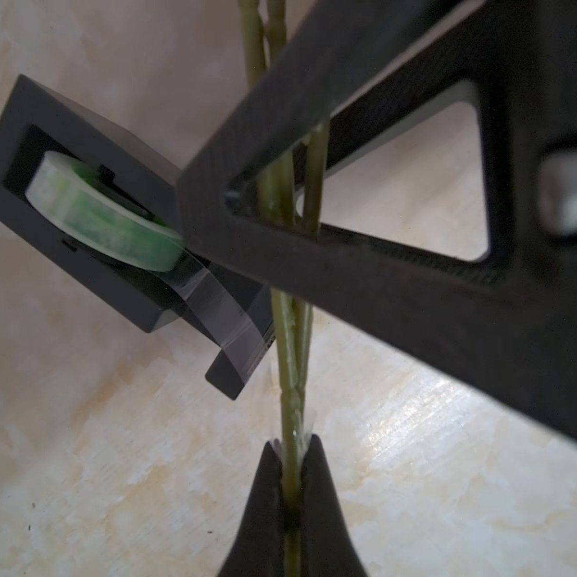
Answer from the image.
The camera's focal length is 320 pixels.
Report the distance the tape @ (99,219) lies ahead of the fingertips along the gripper's heading. Report lengths in m. Roughly is fine. Digits only.
0.03
Which way is the tape @ (99,219) from the gripper, left or right?
left
Per the end effector's camera, does it need to go up or down to point at the tape @ (99,219)?
up
